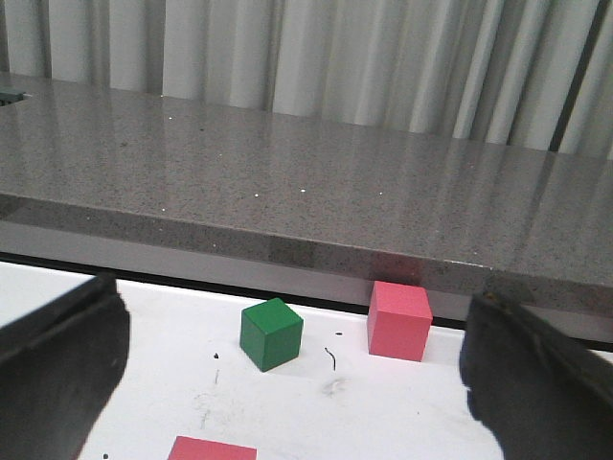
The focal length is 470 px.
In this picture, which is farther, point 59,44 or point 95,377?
point 59,44

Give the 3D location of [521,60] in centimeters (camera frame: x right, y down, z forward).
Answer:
(47.7, -32.9, 105.4)

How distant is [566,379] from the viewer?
0.071 m

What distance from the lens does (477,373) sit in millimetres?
93

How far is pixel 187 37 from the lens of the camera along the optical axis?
110.2 cm

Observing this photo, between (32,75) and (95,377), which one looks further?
(32,75)

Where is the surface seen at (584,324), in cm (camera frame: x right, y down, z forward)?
(33.8, 14.1, 57.7)

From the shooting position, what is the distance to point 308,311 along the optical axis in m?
0.593

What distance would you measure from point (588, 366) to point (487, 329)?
0.022m

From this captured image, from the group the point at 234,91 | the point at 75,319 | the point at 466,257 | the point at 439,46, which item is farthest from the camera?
the point at 234,91

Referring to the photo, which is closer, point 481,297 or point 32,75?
point 481,297

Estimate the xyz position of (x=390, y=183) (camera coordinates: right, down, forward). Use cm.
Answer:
(13.8, -4.2, 78.0)

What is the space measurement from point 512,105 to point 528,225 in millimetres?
519

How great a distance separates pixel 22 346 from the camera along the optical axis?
0.066 m

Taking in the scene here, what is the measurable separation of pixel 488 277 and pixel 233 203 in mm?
336

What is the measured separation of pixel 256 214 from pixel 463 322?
29.7cm

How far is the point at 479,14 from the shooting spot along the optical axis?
1043mm

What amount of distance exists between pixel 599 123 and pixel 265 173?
32.99 inches

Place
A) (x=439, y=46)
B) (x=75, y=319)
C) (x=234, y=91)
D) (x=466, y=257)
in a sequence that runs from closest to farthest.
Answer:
(x=75, y=319), (x=466, y=257), (x=439, y=46), (x=234, y=91)

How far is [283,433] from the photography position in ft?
1.397

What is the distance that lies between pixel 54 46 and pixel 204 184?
752mm

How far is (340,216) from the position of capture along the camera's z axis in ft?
2.097

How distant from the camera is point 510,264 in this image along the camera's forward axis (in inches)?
22.28
